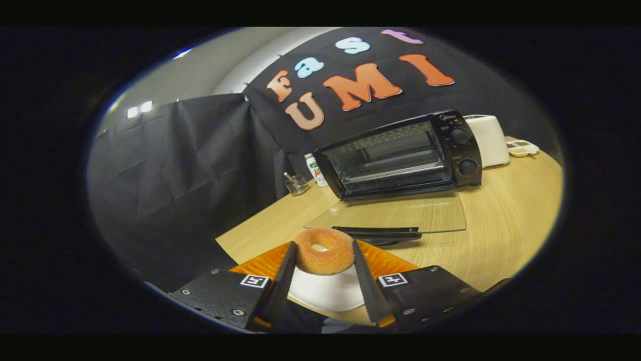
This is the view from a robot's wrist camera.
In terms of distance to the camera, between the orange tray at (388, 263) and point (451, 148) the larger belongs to point (451, 148).
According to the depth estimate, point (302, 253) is 12.9 centimetres from the camera.
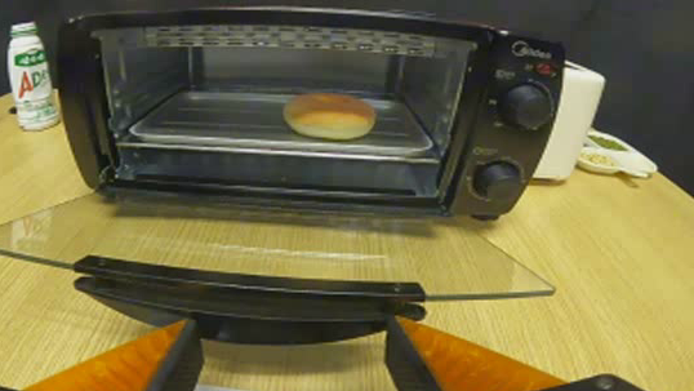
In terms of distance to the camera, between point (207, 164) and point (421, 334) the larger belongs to point (207, 164).
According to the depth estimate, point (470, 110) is 26.5 centimetres from the camera.
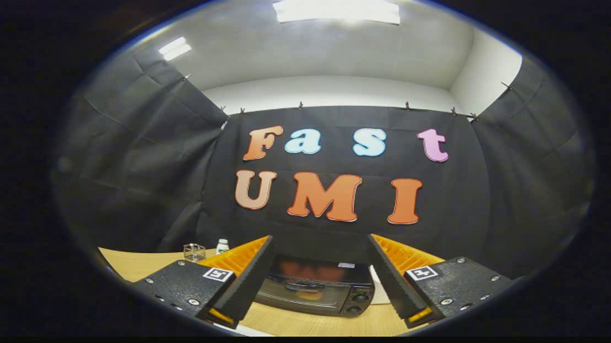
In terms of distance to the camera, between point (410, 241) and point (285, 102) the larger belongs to point (285, 102).
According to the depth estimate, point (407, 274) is 6.5 centimetres from the camera.
